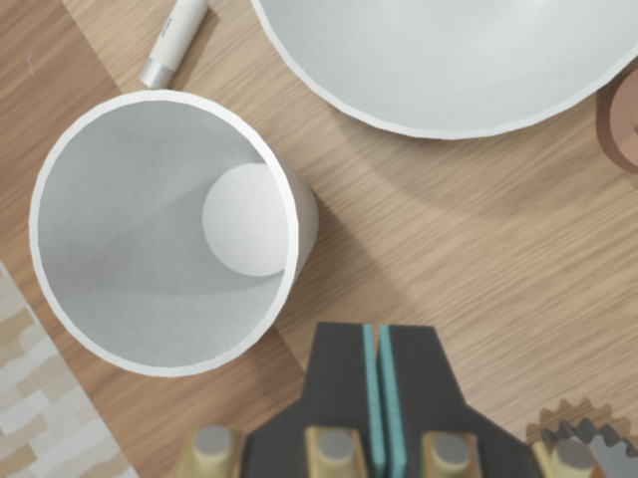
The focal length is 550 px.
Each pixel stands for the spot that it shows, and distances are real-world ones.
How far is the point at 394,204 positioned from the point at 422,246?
0.03 metres

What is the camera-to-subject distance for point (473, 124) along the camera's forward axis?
21.7 centimetres

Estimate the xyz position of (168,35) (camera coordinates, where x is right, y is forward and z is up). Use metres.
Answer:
(-0.073, 0.269, 0.100)

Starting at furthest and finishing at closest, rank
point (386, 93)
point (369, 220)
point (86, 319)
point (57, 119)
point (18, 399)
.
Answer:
point (18, 399) → point (57, 119) → point (369, 220) → point (386, 93) → point (86, 319)

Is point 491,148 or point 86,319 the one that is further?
point 491,148

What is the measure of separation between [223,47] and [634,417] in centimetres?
26.9

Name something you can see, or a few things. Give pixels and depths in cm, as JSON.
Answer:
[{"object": "battery", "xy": [172, 43], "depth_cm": 26.9}, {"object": "cup", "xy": [167, 232], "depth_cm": 25.3}]

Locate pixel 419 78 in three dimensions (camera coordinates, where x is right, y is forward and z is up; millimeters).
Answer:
(46, 252, 74)

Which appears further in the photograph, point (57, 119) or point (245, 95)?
point (57, 119)

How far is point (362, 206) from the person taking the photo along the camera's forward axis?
273mm

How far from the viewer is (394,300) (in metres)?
0.27

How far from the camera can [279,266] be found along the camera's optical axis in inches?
10.99

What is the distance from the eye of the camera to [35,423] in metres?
1.32

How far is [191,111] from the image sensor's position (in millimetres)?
178

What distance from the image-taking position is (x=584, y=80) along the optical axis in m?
0.21

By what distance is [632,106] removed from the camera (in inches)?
9.11

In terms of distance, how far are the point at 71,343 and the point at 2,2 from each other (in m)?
0.19

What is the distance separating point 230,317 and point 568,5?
196 millimetres
